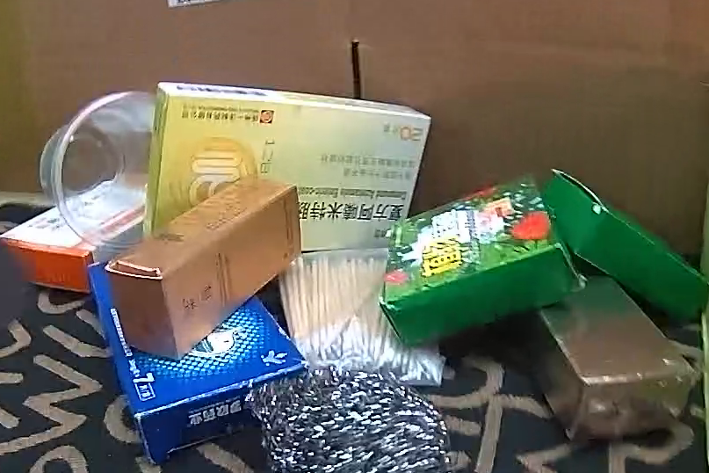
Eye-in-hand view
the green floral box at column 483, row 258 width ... 6 cm
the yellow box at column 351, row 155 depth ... 27 cm
